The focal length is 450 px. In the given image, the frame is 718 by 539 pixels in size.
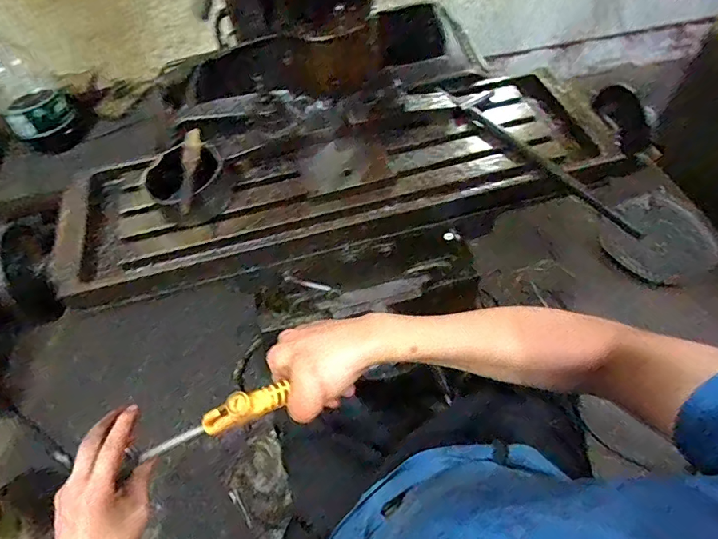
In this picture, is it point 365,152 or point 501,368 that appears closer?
point 501,368

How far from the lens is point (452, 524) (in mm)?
352

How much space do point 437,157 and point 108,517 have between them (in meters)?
0.58

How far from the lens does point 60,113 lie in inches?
53.70

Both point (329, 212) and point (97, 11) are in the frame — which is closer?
point (329, 212)

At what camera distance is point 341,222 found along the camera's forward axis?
0.62 metres

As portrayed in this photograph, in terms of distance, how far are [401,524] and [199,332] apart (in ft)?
3.92

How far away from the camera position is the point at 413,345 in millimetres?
374

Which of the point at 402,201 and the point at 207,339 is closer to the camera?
the point at 402,201

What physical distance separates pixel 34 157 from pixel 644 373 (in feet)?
5.52

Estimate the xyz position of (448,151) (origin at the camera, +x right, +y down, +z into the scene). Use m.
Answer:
(0.135, -0.178, 0.680)

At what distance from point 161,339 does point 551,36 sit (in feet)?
6.72

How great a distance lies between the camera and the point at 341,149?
668 mm

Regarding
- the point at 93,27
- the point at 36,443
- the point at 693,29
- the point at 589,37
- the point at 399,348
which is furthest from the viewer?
the point at 589,37

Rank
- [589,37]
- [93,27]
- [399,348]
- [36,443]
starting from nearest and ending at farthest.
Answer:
[399,348]
[36,443]
[93,27]
[589,37]

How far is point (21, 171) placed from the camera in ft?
4.60

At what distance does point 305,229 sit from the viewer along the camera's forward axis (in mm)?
632

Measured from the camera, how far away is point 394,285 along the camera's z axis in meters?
0.75

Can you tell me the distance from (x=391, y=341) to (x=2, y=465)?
60.41 inches

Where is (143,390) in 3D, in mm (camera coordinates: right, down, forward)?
(-685, 385, 1432)

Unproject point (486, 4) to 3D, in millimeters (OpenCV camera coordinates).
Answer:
(511, -1061, 1804)

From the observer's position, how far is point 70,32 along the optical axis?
1.53 meters

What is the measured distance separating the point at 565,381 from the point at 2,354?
1.68m
